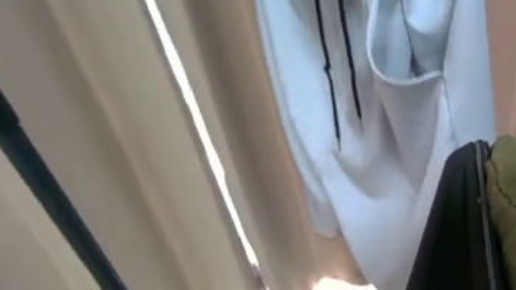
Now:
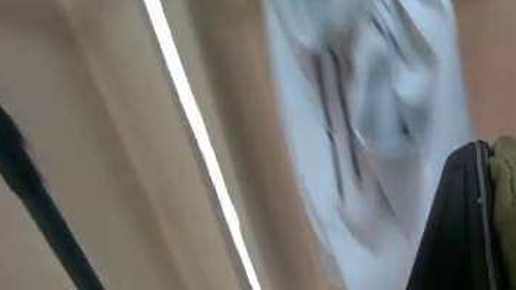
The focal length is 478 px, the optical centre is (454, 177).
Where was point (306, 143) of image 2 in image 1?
[298, 81]
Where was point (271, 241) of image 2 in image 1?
[258, 190]
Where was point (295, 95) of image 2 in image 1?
[283, 27]
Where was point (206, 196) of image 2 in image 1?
[186, 142]
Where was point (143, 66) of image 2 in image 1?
out of view
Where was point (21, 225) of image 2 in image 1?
out of view
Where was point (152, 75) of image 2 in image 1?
[119, 5]
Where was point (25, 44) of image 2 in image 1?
out of view
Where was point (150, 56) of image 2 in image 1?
out of view
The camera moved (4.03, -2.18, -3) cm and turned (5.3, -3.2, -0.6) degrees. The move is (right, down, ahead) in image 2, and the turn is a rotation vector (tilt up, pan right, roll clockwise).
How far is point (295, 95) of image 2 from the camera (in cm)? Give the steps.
In image 1: (283, 27)
Lens distortion: small
Without the rotation = (283, 27) rotated by (-5.3, 3.2, 0.6) degrees = (318, 75)
Disparity in x = 318 - 295 = 23 px
Pixels from centre = 318 - 454 = -136 px
Depth = (focal length * move right - pixels from centre * move ahead) / disparity = (478 * 4.03 - (-136) * (-3)) / 23 = (1926.34 - 408) / 23 = 1518.34 / 23 = 66.0 cm
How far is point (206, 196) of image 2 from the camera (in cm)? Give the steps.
In image 1: (186, 142)
Lens distortion: small
Without the rotation = (186, 142) rotated by (-5.3, 3.2, 0.6) degrees = (221, 184)
Disparity in x = 221 - 206 = 15 px
Pixels from centre = 221 - 454 = -233 px
Depth = (focal length * move right - pixels from centre * move ahead) / disparity = (478 * 4.03 - (-233) * (-3)) / 15 = (1926.34 - 699) / 15 = 1227.34 / 15 = 81.8 cm
